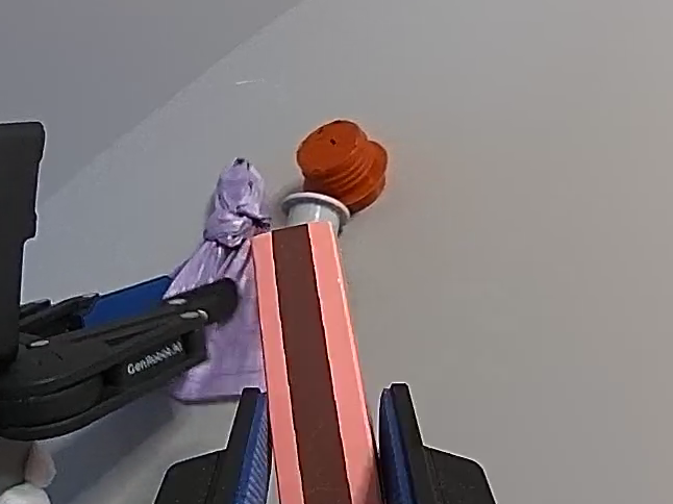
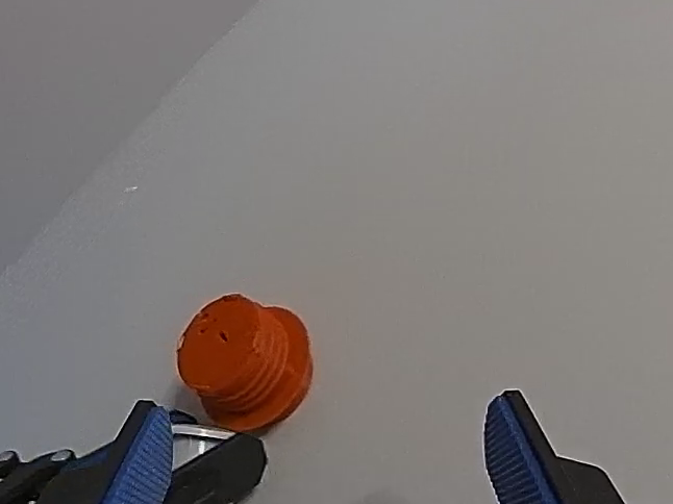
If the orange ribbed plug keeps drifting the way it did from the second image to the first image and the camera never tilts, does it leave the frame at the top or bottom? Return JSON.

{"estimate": "top"}

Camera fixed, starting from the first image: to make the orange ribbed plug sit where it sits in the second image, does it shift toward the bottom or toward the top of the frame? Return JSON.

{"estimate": "toward the bottom"}

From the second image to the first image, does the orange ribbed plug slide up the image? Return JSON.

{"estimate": "yes"}

